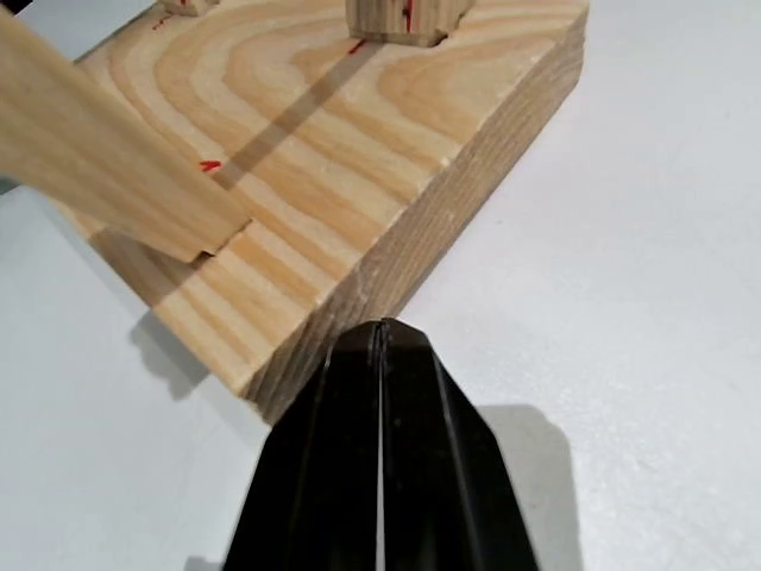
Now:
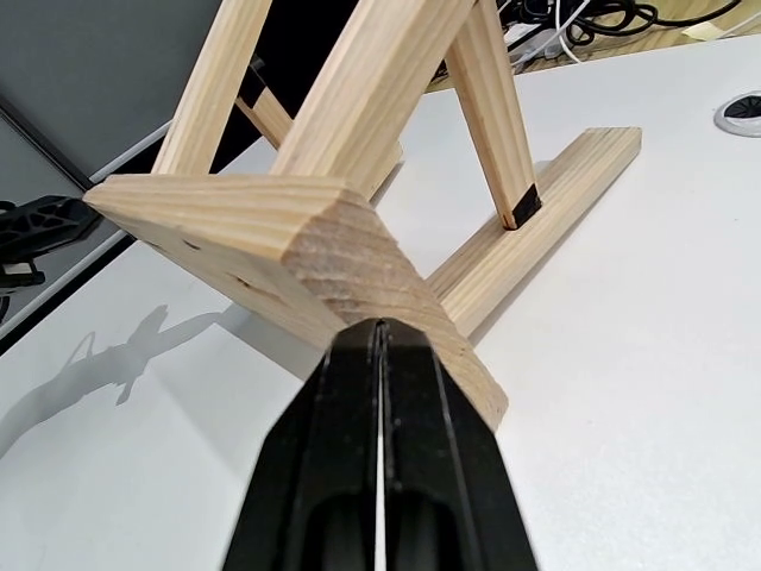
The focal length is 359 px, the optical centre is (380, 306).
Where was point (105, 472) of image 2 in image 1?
out of view
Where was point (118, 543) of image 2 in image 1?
out of view
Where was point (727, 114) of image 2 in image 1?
out of view
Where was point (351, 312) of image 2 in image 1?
moved
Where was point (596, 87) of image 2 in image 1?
out of view
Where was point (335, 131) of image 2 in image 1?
out of view
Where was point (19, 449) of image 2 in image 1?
out of view
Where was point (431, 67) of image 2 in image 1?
out of view
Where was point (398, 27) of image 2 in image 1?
out of view
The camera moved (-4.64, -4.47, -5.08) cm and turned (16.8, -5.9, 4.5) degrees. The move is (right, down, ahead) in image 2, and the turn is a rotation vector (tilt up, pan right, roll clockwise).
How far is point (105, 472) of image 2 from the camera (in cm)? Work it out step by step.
In image 1: out of view, so can't triangulate
Depth ≈ 27.8 cm
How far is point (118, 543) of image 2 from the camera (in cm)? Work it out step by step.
In image 1: out of view, so can't triangulate
Depth ≈ 22.8 cm
